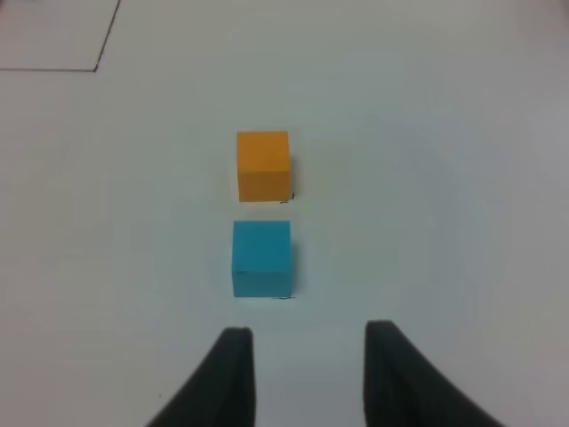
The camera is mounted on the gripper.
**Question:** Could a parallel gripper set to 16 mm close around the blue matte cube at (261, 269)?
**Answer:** No.

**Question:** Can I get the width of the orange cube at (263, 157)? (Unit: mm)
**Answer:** 40 mm.

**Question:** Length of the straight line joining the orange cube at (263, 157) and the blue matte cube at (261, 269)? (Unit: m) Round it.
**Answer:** 0.10 m.

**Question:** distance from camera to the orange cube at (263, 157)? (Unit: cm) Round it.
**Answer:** 42 cm.

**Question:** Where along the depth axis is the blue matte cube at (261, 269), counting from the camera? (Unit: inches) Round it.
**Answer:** 14 in.

